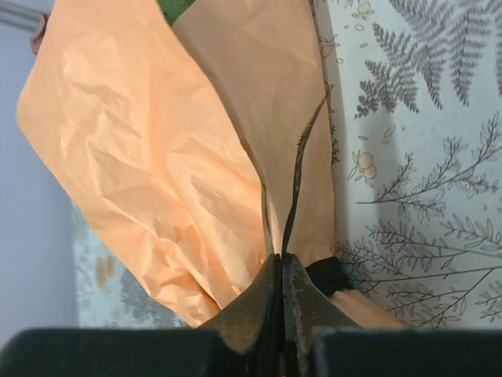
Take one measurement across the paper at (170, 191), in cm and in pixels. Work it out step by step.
True size ~ 16.6 cm
Edge pixels: (170, 29), (170, 308)
Size in pixels = 308 - 29 = 279 px
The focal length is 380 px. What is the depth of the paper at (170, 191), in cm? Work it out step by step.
Distance = focal length * true size / size in pixels = 380 * 16.6 / 279 = 22.6 cm
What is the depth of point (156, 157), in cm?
21.4
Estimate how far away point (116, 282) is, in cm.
50.1
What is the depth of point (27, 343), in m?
0.034
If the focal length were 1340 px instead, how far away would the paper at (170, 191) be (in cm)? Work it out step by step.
Distance = focal length * true size / size in pixels = 1340 * 16.6 / 279 = 79.7 cm
